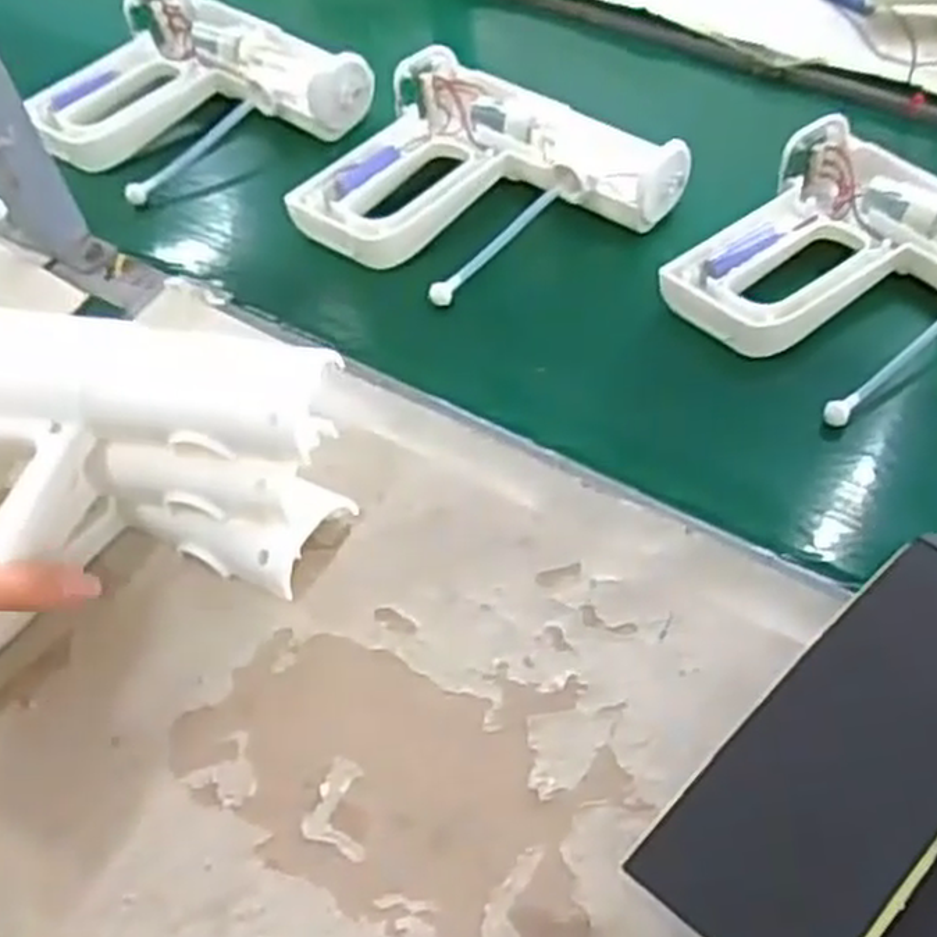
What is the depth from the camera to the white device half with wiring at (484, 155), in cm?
66.4
